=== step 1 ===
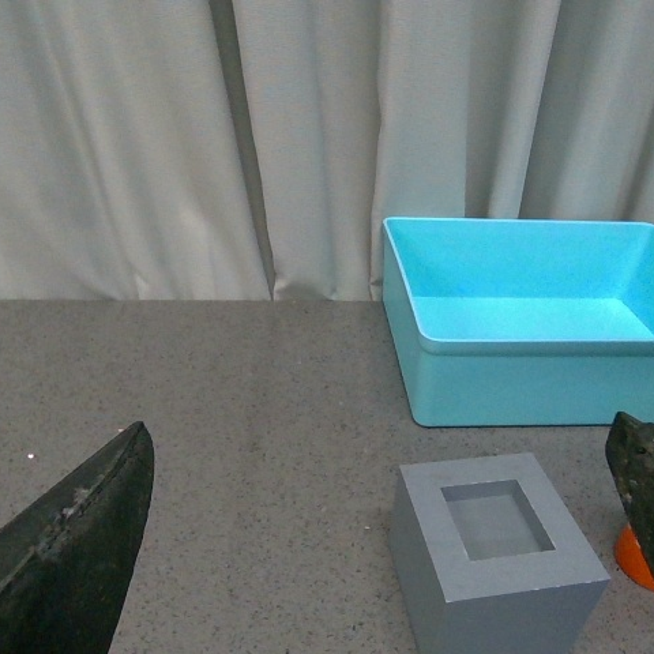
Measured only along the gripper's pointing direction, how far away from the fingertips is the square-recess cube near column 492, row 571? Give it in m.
0.104 meters.
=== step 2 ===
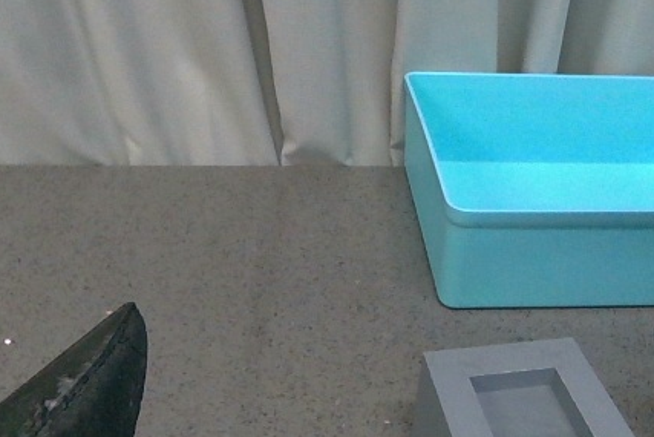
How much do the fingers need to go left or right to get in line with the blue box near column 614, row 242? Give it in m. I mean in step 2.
0.191 meters to the right.
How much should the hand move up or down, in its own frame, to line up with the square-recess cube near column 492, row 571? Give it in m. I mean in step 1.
0.181 meters down.
